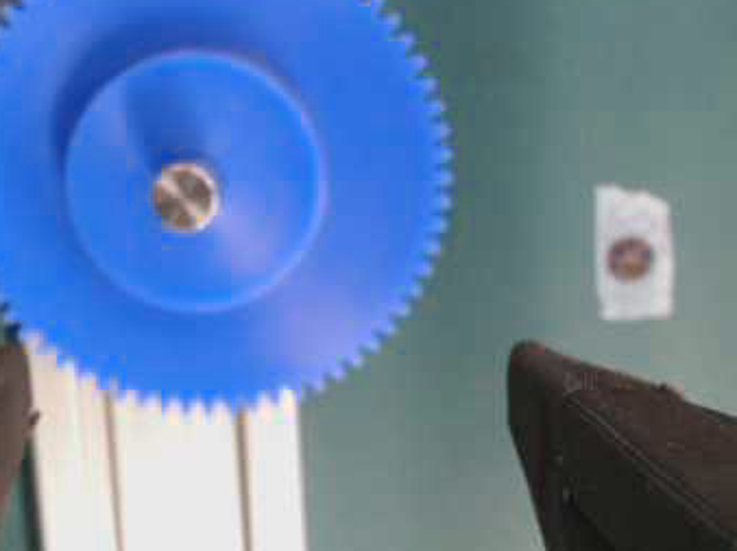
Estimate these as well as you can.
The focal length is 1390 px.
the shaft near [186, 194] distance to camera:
9.9 in
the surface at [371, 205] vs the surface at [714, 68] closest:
the surface at [371, 205]
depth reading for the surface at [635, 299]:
13.4 in
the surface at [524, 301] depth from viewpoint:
13.4 in
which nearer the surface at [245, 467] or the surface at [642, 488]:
the surface at [642, 488]
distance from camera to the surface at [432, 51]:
12.9 in
